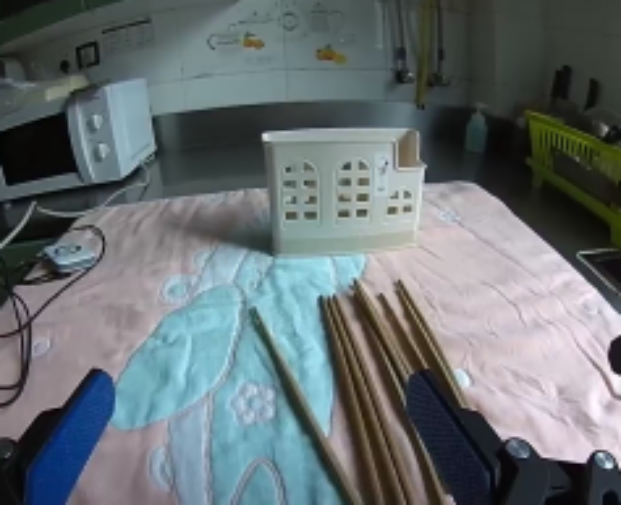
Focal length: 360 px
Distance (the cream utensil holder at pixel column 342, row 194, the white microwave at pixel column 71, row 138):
69.6 cm.
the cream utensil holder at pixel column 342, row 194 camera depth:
41.1 cm.
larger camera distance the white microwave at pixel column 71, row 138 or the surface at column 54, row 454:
The white microwave at pixel column 71, row 138.
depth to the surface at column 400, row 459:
21.1 cm.
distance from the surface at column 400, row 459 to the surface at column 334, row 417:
6.1 cm.
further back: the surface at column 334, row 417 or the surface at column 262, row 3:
The surface at column 262, row 3.
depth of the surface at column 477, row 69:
104.4 cm.
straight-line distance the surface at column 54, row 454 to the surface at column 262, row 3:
120.0 cm.
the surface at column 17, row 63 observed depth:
76.8 cm.
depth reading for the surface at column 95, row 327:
31.8 cm.
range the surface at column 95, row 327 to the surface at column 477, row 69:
130.3 cm.
